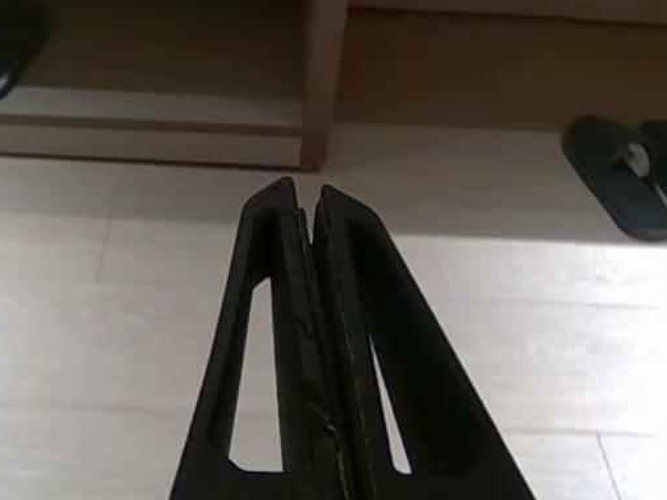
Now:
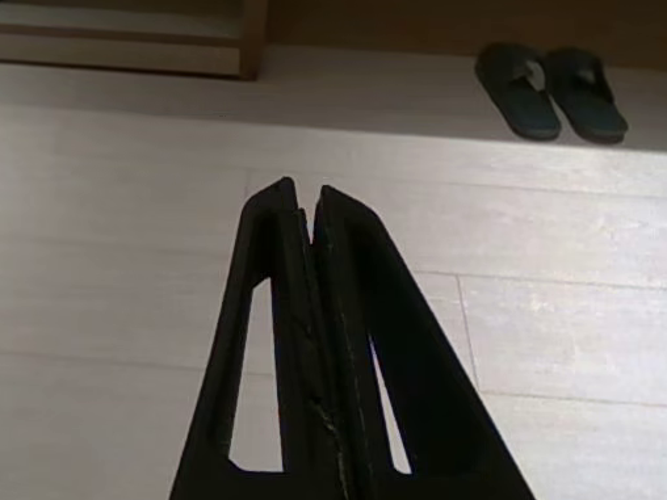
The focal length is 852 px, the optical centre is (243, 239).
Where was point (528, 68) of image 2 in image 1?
[630, 151]
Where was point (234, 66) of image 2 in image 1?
[295, 157]
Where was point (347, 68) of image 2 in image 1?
[419, 153]
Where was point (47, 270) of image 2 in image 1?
[105, 451]
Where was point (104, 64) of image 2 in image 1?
[141, 157]
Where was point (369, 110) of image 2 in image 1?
[454, 208]
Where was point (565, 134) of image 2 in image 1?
out of view
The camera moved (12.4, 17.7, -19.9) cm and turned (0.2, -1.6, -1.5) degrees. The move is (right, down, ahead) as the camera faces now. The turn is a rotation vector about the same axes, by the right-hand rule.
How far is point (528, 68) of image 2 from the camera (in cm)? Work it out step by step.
Match in image 1: (630, 151)
Lens distortion: small
Corrected for the turn = (630, 151) rotated by (-0.2, 1.6, 1.5) degrees = (661, 163)
Shift in x = 661 - 528 = 133 px
Pixels from centre = 661 - 243 = 418 px
Depth = (focal length * move right - pixels from centre * move ahead) / shift = (852 * 12.4 - 418 * (-19.9)) / 133 = (10564.8 - (-8318.2)) / 133 = 18883 / 133 = 142.0 cm
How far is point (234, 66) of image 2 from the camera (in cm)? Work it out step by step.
Match in image 1: (295, 157)
Lens distortion: small
Corrected for the turn = (295, 157) rotated by (-0.2, 1.6, 1.5) degrees = (321, 162)
Shift in y = 162 - 66 = 96 px
Pixels from centre = 162 - 239 = -77 px
Depth = (focal length * move down - pixels from centre * move ahead) / shift = (852 * 17.7 - (-77) * (-19.9)) / 96 = (15080.4 - 1532.3) / 96 = 13548.1 / 96 = 141.1 cm
